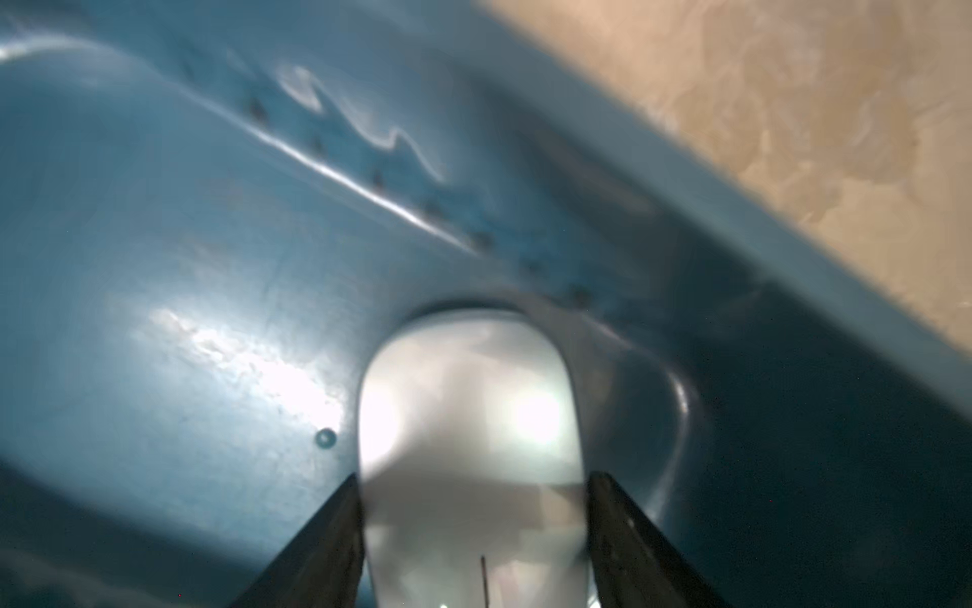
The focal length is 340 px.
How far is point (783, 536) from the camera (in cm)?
8.4
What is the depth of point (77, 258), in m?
0.086
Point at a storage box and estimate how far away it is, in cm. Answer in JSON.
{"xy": [158, 222], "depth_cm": 8.7}
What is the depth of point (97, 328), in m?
0.089
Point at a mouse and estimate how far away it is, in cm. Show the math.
Pixel: (474, 415)
Edge pixels: (359, 462), (583, 457)
Size in the image = sqrt((583 - 359)**2 + (462 - 457)**2) = 224 px
Real size ~ 5.6 cm
Distance from the camera = focal length * real size / size in the image = 340 * 5.6 / 224 = 8.5 cm
